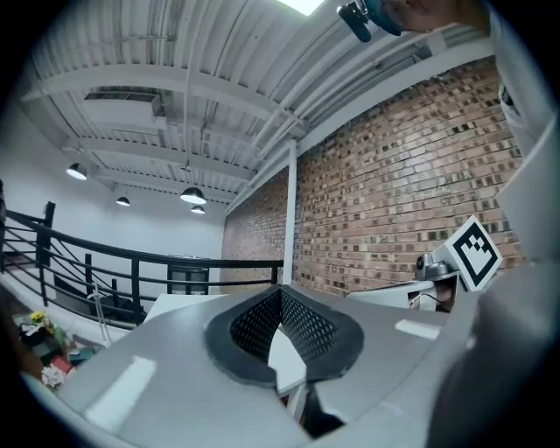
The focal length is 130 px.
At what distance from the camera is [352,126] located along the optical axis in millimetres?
1039

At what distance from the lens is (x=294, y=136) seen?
5.919 ft

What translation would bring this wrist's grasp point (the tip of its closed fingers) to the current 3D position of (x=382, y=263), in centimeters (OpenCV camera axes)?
(66.8, 23.2, 61.1)

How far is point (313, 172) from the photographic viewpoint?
145.3 centimetres

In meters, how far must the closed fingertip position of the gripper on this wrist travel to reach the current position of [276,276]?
1.500

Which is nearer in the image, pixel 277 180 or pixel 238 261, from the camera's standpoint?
pixel 238 261

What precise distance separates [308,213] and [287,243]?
409 millimetres

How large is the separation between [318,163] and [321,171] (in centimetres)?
12.3

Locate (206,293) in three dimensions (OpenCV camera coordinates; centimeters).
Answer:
(-380.3, 375.0, 575.0)

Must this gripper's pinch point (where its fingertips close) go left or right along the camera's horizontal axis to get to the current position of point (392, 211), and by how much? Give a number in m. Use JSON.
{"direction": "right", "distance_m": 0.734}

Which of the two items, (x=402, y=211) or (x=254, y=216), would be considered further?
(x=254, y=216)

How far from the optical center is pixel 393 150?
0.722 m

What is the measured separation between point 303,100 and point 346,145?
0.990 metres

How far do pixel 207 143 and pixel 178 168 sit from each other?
1630 millimetres

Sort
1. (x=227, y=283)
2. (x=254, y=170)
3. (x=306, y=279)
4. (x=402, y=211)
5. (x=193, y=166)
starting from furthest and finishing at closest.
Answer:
(x=254, y=170), (x=193, y=166), (x=306, y=279), (x=227, y=283), (x=402, y=211)

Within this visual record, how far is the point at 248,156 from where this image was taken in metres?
2.725

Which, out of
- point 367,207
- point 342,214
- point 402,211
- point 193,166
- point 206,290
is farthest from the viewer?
point 206,290

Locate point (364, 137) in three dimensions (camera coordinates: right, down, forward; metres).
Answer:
(0.736, -0.727, 0.929)

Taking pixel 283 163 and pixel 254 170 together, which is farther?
pixel 254 170

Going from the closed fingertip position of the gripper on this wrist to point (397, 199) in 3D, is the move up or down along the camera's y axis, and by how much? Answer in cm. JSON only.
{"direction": "up", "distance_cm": 19.6}

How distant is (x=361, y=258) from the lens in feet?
2.810

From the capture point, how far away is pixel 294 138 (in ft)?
6.060

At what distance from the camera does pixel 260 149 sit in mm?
2128

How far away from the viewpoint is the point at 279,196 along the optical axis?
2056 millimetres

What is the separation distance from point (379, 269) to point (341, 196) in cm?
66.0

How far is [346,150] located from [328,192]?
17.83 inches

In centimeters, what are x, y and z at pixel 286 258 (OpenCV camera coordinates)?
(6.6, 40.3, 136.5)
